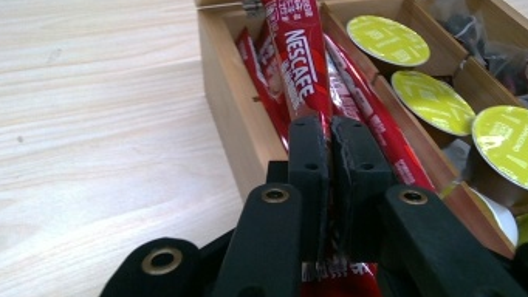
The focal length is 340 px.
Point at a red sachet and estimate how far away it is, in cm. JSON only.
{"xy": [288, 0], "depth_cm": 14.1}
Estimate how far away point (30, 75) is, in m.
0.24
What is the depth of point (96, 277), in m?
0.17
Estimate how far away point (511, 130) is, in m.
0.16
